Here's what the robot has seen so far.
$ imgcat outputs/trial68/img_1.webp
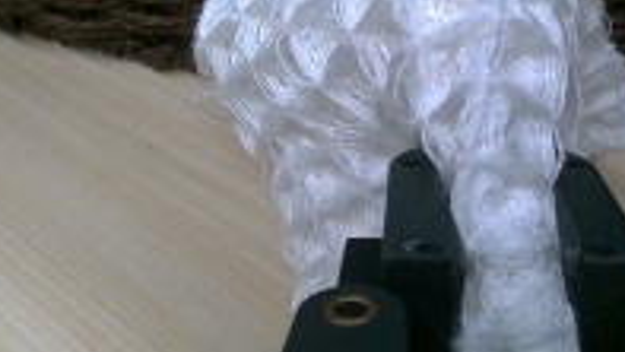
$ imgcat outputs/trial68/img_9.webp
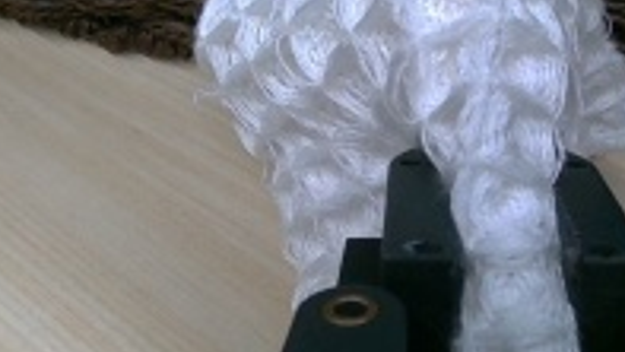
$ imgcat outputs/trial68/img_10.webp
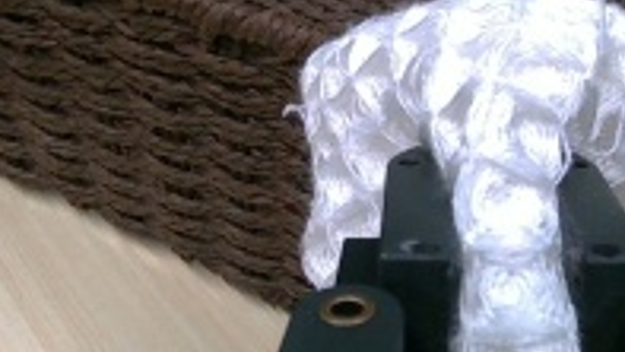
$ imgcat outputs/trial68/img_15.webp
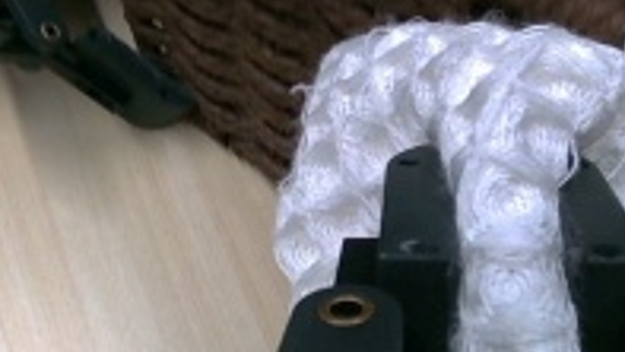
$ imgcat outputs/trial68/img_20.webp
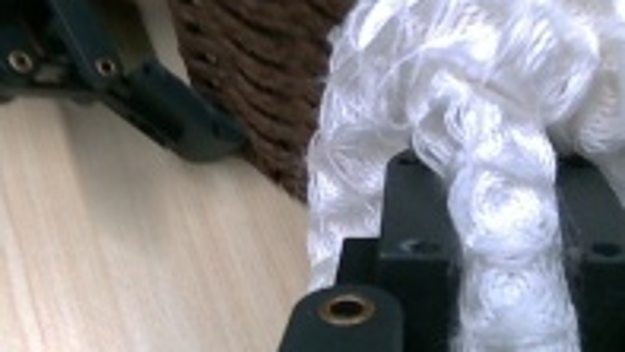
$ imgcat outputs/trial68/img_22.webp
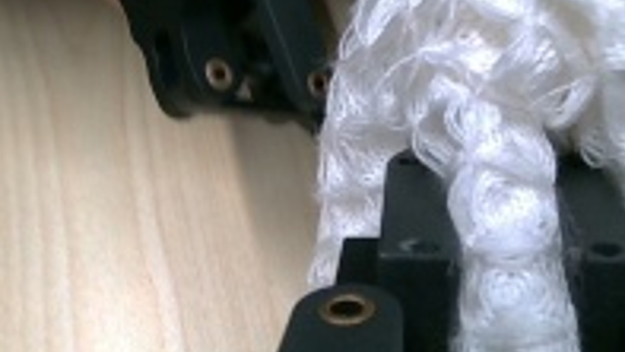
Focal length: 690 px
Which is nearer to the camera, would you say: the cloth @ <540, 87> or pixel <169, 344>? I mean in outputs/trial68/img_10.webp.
cloth @ <540, 87>
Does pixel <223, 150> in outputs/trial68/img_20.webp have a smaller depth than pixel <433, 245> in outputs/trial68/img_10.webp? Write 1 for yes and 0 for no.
0
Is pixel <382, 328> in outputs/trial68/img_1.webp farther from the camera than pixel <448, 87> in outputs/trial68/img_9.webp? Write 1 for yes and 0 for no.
0
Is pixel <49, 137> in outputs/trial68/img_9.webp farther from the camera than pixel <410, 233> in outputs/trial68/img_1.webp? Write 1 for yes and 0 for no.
1
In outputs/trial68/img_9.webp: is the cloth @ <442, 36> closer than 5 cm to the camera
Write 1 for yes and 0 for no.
0
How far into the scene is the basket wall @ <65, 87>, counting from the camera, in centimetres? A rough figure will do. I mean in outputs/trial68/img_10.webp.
22
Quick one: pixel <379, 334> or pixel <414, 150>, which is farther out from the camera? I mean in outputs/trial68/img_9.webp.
pixel <414, 150>
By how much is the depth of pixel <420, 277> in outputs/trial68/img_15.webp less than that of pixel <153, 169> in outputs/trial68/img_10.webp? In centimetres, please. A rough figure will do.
15
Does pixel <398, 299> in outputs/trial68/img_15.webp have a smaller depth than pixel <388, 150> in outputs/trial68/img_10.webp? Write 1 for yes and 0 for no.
1
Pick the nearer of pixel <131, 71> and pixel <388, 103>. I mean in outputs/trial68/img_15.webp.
pixel <388, 103>
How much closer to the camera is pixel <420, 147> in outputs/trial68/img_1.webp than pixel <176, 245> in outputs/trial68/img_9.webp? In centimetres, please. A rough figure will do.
8
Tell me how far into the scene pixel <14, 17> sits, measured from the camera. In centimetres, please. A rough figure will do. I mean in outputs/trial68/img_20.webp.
20
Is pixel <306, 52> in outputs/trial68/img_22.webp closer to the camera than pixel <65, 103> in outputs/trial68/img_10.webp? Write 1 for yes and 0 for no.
1
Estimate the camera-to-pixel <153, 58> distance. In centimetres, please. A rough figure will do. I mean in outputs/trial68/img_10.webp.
19
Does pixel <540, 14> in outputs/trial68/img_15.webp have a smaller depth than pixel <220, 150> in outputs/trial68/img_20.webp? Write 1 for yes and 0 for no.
1
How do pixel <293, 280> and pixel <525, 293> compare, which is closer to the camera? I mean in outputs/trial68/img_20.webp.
pixel <525, 293>
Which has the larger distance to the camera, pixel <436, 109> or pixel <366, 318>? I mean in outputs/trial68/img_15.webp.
pixel <436, 109>
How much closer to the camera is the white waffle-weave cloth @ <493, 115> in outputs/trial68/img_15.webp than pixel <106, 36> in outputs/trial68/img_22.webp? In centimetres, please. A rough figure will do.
13
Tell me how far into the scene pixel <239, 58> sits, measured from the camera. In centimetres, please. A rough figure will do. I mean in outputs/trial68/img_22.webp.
14
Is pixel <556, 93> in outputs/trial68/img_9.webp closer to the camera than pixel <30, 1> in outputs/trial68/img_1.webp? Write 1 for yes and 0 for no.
1
